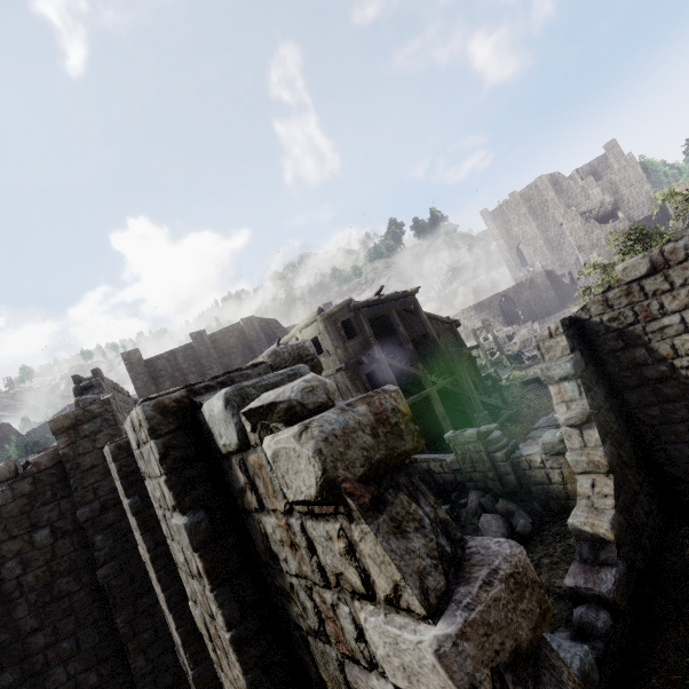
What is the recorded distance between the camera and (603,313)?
888 cm

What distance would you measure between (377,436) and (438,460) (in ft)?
42.9

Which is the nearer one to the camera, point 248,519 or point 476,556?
point 476,556

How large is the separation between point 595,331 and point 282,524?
31.0ft

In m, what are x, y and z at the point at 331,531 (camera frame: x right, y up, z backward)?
(-0.08, -1.05, -2.06)

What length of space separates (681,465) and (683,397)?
167 centimetres

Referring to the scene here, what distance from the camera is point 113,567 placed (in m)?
8.48

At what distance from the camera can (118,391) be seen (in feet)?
45.7

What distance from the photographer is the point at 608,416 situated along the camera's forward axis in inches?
341

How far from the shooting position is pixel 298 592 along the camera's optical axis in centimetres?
266

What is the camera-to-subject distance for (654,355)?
8.40 meters

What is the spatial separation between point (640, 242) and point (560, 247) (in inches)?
1985

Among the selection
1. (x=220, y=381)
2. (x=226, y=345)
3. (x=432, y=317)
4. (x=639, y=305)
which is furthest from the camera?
(x=226, y=345)

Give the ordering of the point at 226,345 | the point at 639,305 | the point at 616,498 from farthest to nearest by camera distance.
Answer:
the point at 226,345, the point at 639,305, the point at 616,498

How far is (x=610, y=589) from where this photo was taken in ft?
20.7

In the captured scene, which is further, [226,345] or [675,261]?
[226,345]

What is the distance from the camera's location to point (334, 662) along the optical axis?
2.51m

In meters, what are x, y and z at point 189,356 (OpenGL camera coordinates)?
(-12.49, -0.98, -29.19)

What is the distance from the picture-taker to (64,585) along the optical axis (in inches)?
329

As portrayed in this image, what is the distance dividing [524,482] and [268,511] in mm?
11368

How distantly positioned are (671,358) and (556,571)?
5463 mm

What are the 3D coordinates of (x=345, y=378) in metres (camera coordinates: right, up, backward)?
(-0.01, -1.61, -17.30)

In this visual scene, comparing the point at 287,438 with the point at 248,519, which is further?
the point at 248,519
